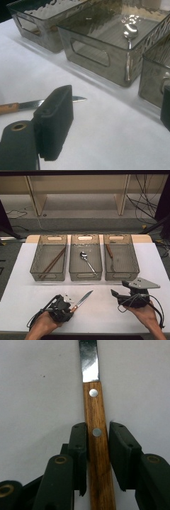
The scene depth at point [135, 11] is 42.0 cm.
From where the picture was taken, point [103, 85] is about 26.6 cm away.
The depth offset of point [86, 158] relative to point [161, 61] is -6.6 cm.
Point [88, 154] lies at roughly 19.0 cm from the camera.
